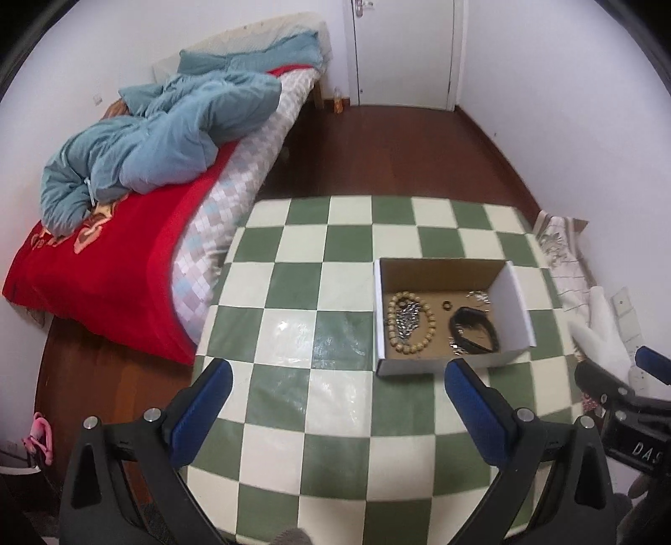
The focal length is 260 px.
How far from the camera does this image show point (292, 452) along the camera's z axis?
0.247 metres

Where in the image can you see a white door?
[403, 50]

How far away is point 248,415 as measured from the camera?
272mm

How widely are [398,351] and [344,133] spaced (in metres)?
1.660

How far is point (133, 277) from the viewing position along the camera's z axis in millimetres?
358

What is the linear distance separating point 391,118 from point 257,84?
1544 millimetres

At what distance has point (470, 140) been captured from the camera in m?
1.455

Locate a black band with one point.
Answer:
(476,331)

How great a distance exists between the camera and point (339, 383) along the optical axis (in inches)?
11.40

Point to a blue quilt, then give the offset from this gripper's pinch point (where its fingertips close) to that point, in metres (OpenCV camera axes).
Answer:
[164, 138], offset (-0.365, -0.341, 0.253)

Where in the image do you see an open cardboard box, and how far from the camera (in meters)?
[516,310], 0.257 meters

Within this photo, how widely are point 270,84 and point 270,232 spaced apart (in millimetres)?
459

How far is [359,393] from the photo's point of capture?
0.923 ft

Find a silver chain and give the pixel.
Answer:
[406, 319]

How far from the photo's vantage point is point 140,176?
0.424 metres

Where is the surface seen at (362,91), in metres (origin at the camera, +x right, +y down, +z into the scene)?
(0.212, -1.653, 1.745)

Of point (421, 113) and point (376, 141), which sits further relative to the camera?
point (421, 113)

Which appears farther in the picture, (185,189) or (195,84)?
(195,84)

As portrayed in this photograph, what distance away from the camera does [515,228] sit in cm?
40.0

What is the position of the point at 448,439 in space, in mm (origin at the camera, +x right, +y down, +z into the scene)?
(128, 181, 239)

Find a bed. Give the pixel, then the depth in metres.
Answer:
(126, 260), 0.364 metres

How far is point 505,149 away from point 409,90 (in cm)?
106.2

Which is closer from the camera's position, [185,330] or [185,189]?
[185,330]
